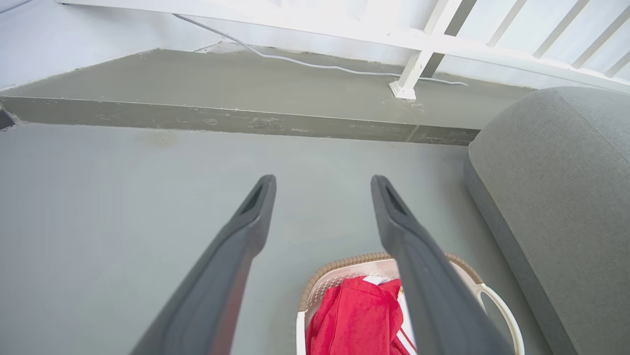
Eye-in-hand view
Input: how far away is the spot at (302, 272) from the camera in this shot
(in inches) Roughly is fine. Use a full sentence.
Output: Relative to the camera, the spot at (302, 272) sits at a depth of 18 inches.
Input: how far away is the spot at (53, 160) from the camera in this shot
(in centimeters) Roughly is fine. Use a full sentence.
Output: In this image, the depth of the spot at (53, 160) is roughly 48 centimeters.
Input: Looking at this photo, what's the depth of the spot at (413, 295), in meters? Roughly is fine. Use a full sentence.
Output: The spot at (413, 295) has a depth from the camera of 0.07 meters.
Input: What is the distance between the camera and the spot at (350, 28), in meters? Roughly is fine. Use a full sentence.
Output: Looking through the camera, the spot at (350, 28) is about 0.56 meters away.
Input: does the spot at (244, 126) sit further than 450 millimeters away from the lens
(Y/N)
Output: Y.
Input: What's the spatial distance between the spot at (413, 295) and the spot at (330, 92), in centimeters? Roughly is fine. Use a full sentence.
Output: The spot at (413, 295) and the spot at (330, 92) are 67 centimeters apart.
